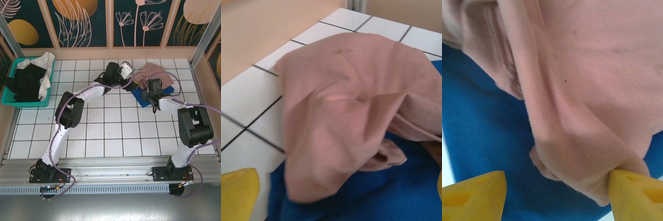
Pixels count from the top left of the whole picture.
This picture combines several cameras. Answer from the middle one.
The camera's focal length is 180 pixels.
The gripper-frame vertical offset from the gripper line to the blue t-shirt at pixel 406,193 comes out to 68 mm down.
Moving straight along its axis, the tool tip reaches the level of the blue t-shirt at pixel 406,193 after 46 mm.
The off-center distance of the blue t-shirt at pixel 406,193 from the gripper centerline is 54 mm right.
